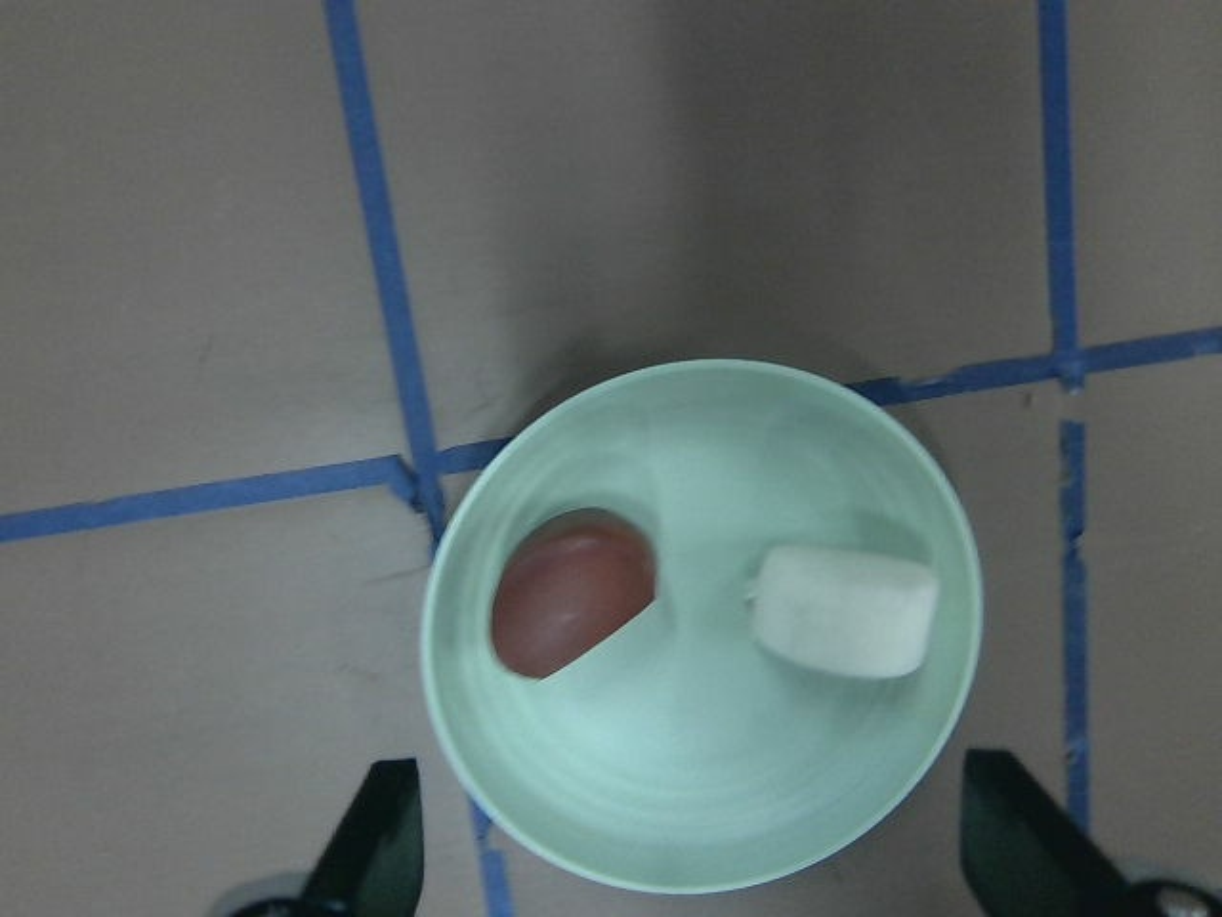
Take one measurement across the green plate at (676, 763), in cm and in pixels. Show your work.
Physical size: about 19.7 cm
Opposite edges: (424, 626), (980, 626)
Apparent size = 980 - 424 = 556 px
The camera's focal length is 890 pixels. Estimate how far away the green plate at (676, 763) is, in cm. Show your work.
Depth = focal length * physical size / apparent size = 890 * 19.7 / 556 = 31.5 cm
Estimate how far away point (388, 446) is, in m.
0.324
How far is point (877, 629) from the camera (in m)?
0.299
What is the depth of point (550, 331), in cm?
31.9
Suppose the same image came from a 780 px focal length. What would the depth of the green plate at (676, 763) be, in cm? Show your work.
Depth = focal length * physical size / apparent size = 780 * 19.7 / 556 = 27.6 cm
